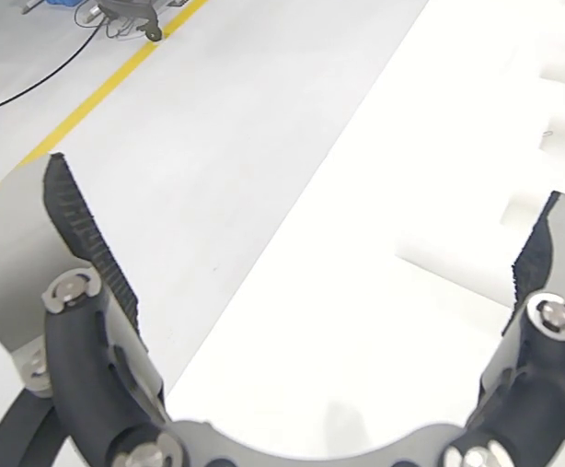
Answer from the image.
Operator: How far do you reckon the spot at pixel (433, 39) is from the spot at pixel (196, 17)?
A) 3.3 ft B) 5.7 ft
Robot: B
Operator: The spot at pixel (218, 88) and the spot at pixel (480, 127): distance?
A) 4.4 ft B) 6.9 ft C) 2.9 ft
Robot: A
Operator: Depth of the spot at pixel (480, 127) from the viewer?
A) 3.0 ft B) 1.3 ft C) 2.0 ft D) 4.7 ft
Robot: B
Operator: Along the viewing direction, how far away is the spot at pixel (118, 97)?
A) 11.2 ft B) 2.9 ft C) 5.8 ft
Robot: C
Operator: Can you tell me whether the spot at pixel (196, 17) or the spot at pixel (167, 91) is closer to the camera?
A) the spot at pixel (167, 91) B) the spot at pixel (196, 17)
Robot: A
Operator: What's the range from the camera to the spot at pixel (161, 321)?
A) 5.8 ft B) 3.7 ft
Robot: B
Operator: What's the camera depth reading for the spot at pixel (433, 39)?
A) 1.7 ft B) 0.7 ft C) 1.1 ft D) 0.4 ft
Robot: A
